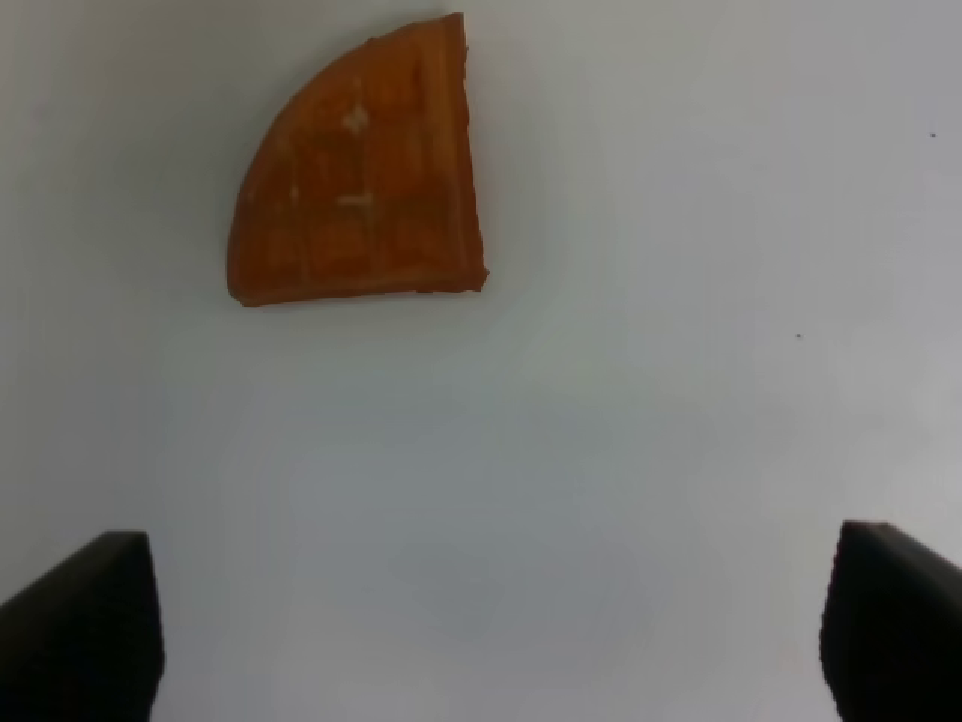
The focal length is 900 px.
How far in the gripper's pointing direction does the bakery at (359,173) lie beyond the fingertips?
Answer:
18.6 cm
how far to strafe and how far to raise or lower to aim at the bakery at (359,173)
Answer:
left 4.1 cm, up 2.1 cm
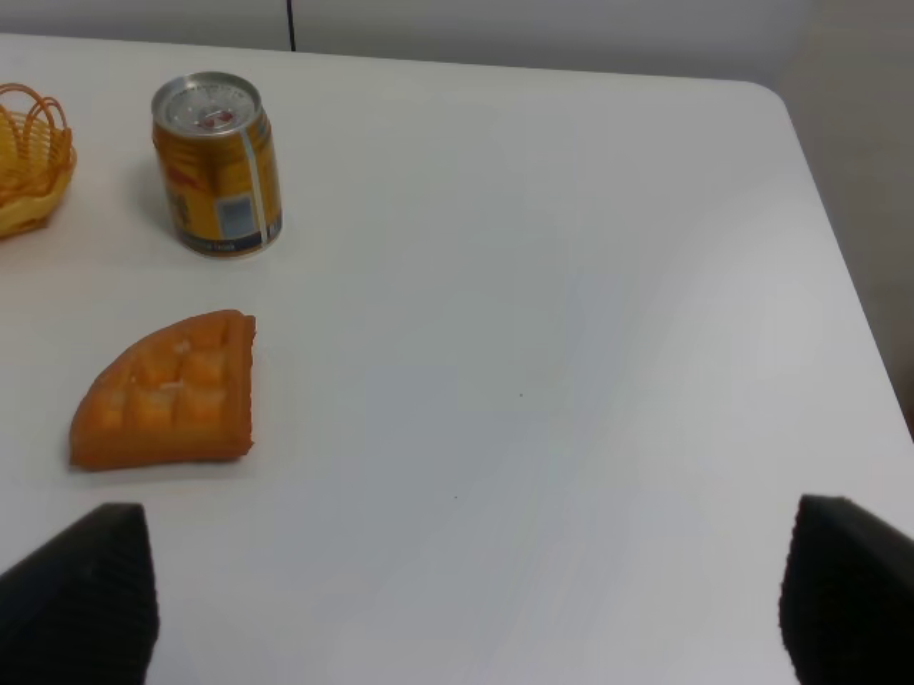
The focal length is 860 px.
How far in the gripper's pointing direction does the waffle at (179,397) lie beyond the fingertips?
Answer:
28.2 cm
